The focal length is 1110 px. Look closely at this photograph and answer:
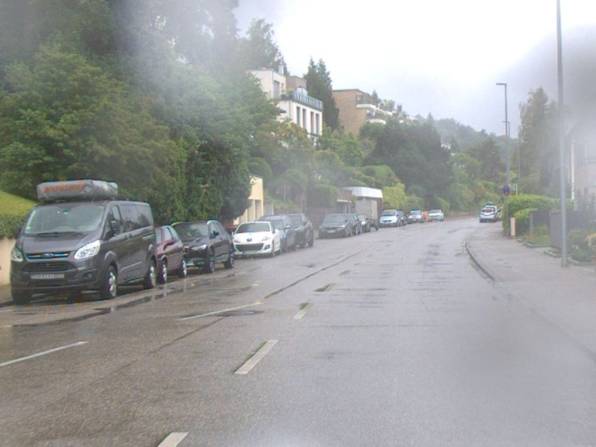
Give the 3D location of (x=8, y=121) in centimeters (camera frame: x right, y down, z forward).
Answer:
(-874, -297, 3497)

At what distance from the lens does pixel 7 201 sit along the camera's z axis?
33572 millimetres

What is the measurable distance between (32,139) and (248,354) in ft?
71.3

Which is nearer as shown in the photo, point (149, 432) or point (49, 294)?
point (149, 432)

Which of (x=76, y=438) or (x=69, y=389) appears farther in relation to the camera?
(x=69, y=389)

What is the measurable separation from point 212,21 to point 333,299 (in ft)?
172

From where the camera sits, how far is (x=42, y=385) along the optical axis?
1135 centimetres

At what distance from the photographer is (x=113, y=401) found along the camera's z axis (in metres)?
10.0

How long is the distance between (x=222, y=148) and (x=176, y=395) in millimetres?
39191

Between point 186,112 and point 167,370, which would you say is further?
point 186,112

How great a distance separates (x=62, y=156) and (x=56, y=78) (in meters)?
2.69

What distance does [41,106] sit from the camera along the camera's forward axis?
33861mm

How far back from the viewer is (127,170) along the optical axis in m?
33.8

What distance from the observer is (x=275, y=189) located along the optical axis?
261 feet

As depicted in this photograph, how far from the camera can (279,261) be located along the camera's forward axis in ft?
156

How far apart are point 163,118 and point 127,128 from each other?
371cm

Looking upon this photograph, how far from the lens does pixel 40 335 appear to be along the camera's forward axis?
72.4ft

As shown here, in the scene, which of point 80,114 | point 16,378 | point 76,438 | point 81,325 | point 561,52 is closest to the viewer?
point 76,438

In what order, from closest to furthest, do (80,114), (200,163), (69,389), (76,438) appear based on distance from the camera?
(76,438), (69,389), (80,114), (200,163)

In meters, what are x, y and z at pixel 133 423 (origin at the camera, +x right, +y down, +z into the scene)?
(-1.26, 1.48, 8.86)

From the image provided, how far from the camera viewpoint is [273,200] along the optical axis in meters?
79.5

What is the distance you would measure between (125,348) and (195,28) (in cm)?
5979

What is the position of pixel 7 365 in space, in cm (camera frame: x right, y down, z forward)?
(-333, 156, 1332)
